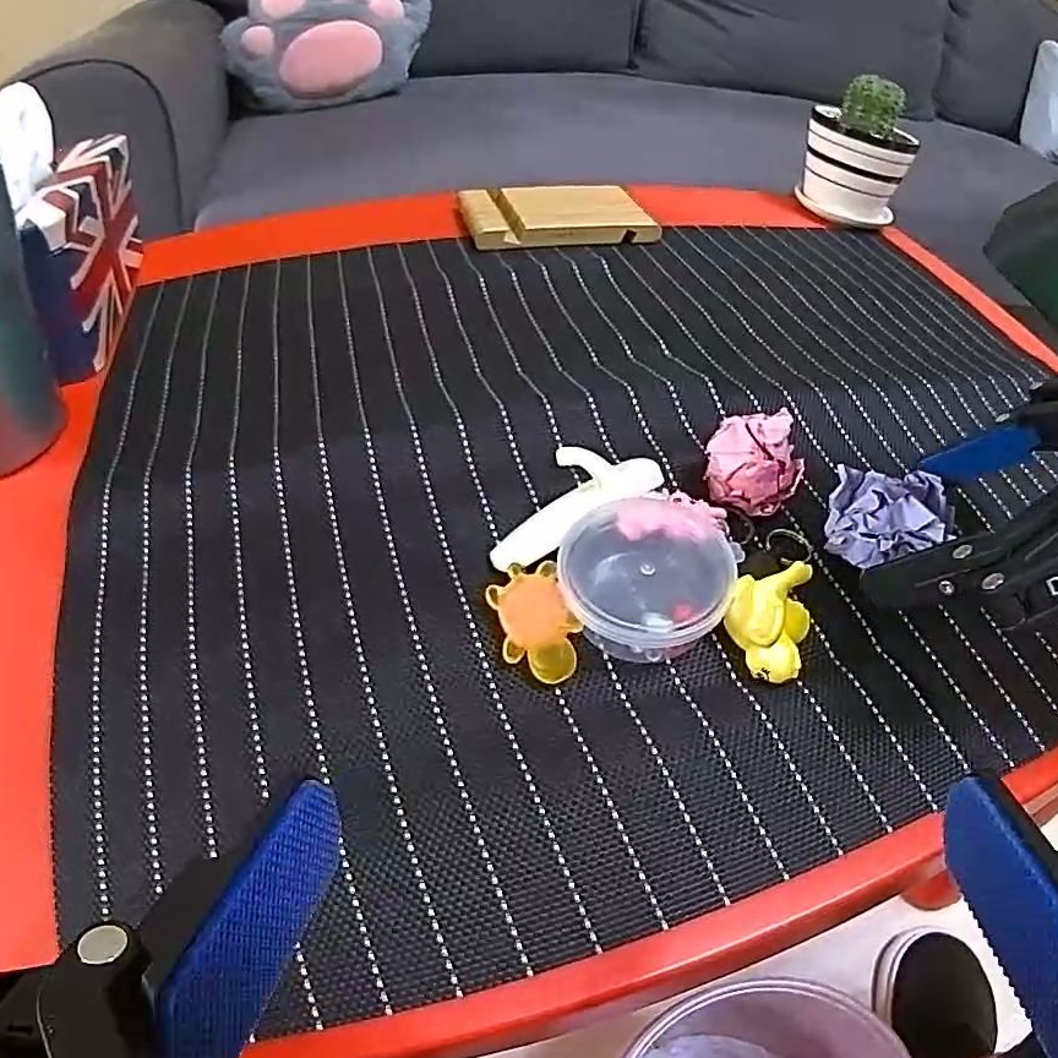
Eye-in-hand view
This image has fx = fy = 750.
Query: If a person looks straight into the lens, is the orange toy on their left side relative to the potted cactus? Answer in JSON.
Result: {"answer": "no"}
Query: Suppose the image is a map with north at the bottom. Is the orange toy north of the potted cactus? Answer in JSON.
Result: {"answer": "yes"}
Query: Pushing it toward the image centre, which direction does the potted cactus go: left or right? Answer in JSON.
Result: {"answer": "left"}
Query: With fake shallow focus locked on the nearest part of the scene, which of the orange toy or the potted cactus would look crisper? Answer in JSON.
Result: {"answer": "the orange toy"}
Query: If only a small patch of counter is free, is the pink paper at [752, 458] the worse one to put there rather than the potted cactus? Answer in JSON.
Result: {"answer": "no"}
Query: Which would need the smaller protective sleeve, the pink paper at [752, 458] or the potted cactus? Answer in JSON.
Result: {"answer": "the pink paper"}
